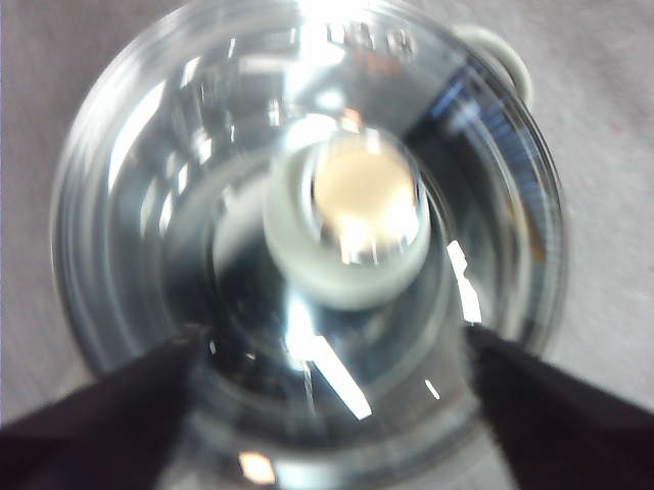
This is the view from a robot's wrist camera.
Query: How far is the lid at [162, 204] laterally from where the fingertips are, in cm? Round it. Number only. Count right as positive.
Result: -9
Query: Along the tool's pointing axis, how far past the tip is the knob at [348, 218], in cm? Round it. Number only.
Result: 5
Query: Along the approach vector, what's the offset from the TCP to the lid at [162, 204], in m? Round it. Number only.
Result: 0.13
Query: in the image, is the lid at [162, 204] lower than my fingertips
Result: no
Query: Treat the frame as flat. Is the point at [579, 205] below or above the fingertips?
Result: above
